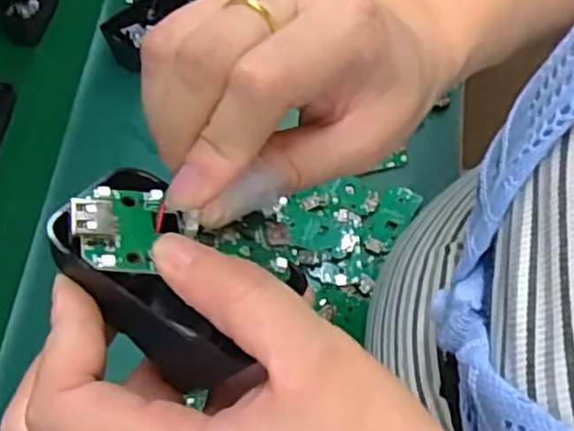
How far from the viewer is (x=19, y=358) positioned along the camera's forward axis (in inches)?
21.19

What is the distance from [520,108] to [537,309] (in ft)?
0.286

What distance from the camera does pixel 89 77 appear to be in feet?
1.982

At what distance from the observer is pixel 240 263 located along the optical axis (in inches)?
7.08

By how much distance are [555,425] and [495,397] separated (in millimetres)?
27

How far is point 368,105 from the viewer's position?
0.690 ft

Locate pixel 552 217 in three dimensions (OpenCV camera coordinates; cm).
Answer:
(8.9, 0.1, 22.6)

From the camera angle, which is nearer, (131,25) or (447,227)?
(447,227)

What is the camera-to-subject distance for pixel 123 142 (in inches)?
23.98

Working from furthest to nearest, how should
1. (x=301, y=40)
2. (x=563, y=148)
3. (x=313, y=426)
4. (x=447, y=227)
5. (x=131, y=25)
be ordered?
(x=131, y=25), (x=447, y=227), (x=563, y=148), (x=301, y=40), (x=313, y=426)

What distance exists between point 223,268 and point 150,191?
41 mm

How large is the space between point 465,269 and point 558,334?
8.2 centimetres

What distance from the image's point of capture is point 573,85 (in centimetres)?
22.0

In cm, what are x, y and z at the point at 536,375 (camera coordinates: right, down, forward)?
(7.8, 5.0, 21.1)

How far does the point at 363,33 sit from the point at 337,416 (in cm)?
10.4

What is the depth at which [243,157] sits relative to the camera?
18.4 centimetres

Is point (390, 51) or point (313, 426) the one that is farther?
point (390, 51)

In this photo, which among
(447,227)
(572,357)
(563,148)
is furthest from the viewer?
(447,227)

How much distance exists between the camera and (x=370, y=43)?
7.62 inches

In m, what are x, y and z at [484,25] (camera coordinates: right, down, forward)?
(0.076, -0.073, 0.259)

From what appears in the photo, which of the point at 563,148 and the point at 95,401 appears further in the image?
the point at 563,148

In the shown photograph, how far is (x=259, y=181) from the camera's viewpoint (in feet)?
0.649
